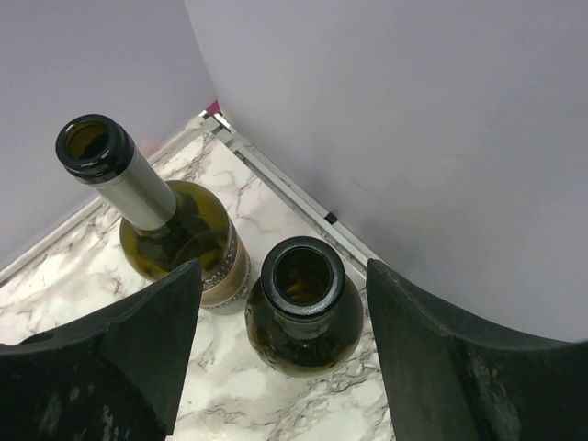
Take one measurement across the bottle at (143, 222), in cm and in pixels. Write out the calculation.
True span ≈ 5.6 cm
Opposite edges: (123, 250), (175, 180)
Span in the image = sqrt((175 - 123)^2 + (250 - 180)^2) = 87 px
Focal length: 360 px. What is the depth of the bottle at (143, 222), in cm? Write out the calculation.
Depth = focal length * true span / span in the image = 360 * 5.6 / 87 = 23.2 cm
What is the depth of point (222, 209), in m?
0.25
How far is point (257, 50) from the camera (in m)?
0.34
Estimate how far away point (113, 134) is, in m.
0.14
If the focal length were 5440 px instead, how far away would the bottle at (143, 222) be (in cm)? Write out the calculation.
Depth = focal length * true span / span in the image = 5440 * 5.6 / 87 = 350.2 cm
